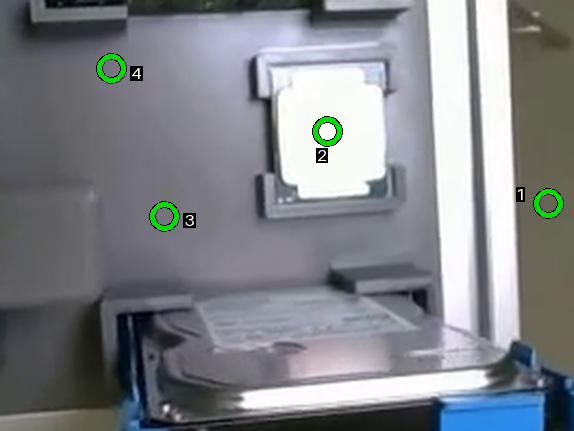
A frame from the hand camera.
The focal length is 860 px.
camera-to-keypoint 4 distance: 13.1 inches.
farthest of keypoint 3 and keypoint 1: Keypoint 1.
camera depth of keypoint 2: 13.3 inches.
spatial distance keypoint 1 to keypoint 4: 41.6 inches.
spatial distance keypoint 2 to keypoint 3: 2.9 inches.
